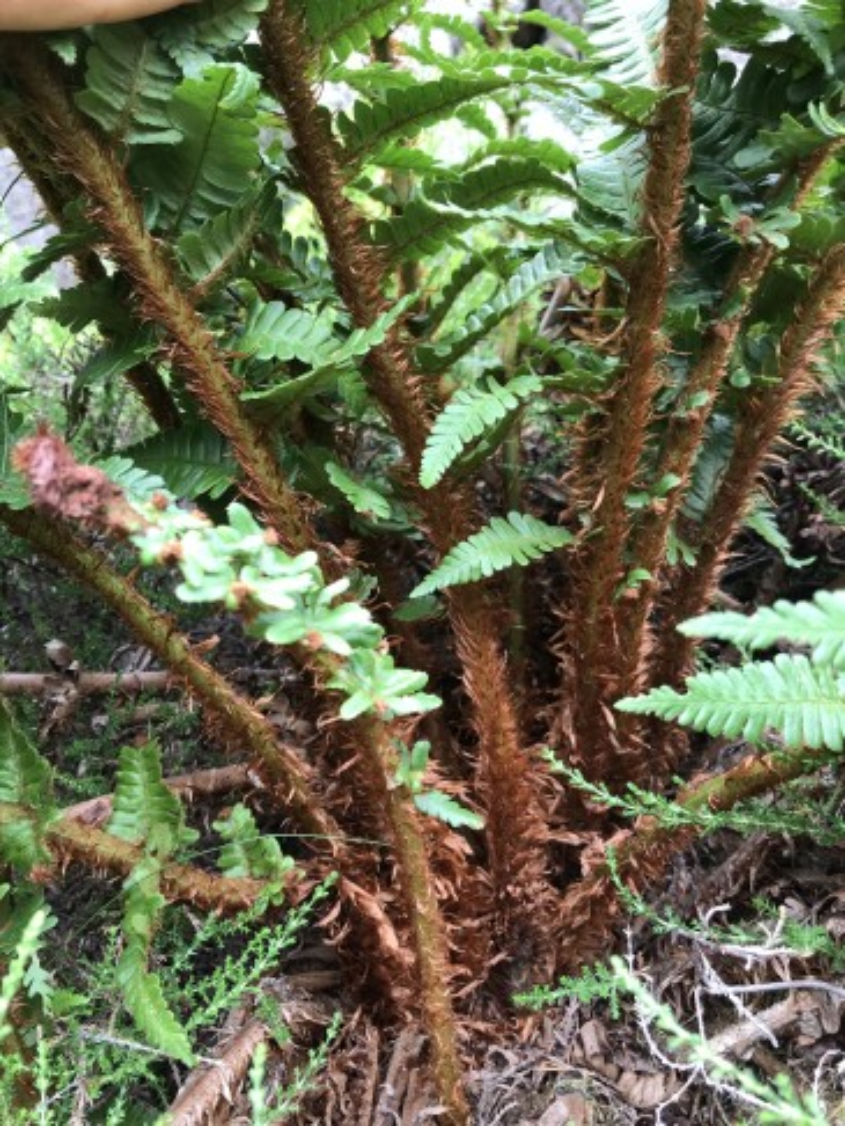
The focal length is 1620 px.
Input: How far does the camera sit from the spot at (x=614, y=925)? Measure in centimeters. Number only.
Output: 58.2
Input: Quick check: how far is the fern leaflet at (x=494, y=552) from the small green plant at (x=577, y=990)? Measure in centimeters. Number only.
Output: 14.6
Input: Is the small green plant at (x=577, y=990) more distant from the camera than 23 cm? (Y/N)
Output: Y
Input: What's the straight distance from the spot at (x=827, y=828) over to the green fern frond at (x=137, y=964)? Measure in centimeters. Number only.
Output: 22.6
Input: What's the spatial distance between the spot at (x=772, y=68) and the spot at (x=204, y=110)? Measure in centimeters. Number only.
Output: 19.3
